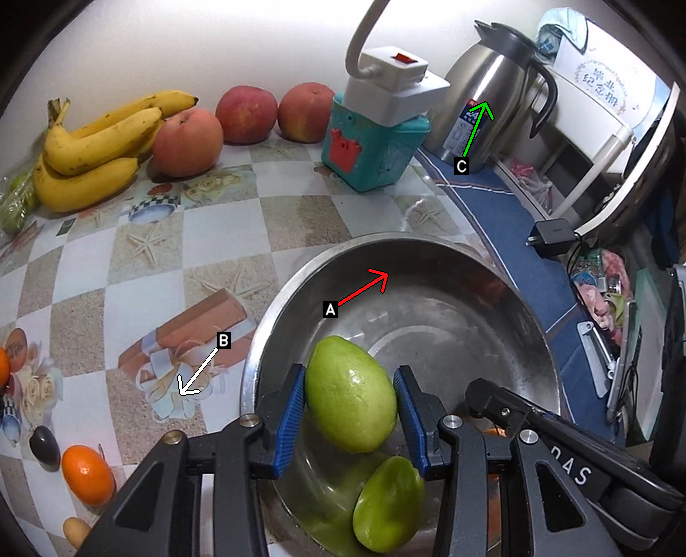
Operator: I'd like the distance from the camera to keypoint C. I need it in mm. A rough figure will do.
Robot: about 258 mm
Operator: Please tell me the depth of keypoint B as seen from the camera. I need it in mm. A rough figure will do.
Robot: about 124 mm
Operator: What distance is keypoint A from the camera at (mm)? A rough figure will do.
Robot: about 191 mm
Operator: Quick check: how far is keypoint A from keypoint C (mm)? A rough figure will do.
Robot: about 321 mm
